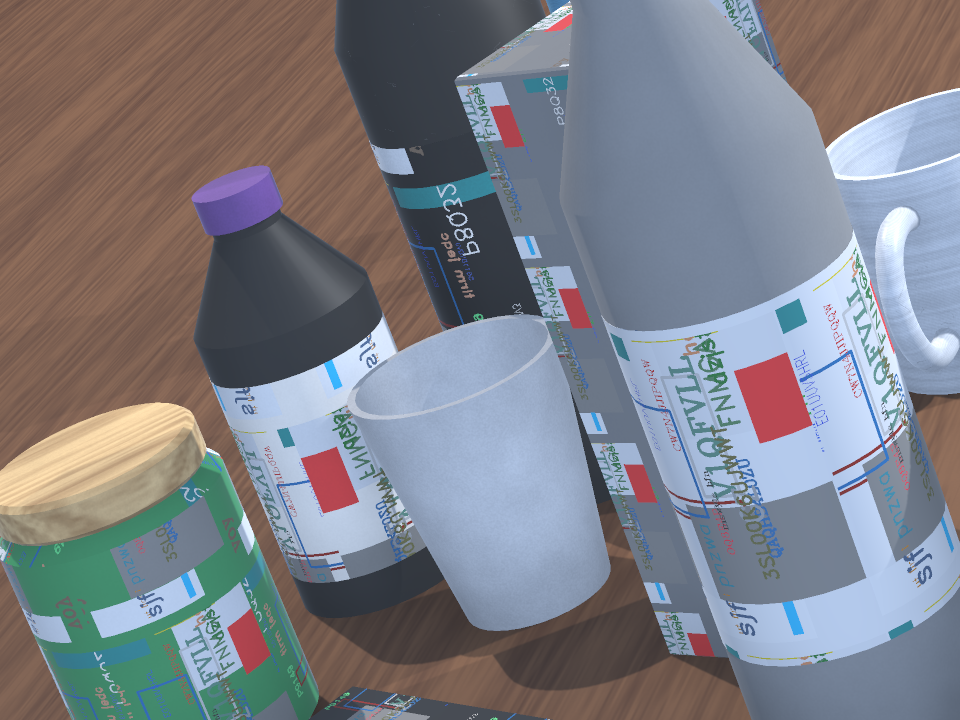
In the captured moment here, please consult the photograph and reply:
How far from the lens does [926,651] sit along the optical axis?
0.97m

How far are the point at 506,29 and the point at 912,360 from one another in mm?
184

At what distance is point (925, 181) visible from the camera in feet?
3.89

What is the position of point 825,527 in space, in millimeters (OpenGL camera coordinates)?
(98, -47, -955)

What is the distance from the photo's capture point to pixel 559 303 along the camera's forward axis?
3.463ft

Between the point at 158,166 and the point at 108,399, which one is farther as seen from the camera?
the point at 158,166

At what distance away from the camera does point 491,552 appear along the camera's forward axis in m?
1.15

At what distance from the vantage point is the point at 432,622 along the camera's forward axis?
119.7 centimetres

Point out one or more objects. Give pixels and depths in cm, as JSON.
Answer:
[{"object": "bottle", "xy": [294, 393], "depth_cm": 119.4}, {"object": "cup", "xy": [490, 467], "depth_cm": 113.5}]

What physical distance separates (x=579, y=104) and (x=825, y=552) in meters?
0.14

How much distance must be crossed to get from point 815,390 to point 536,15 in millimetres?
301

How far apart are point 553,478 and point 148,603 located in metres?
0.15

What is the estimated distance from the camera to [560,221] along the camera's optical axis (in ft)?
3.40

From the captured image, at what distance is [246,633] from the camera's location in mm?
1122

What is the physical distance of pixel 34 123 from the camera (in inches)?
83.58

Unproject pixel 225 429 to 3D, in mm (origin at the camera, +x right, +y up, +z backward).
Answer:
(-110, -30, -1464)

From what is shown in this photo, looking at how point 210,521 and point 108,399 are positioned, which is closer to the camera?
point 210,521

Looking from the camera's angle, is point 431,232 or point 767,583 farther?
point 431,232
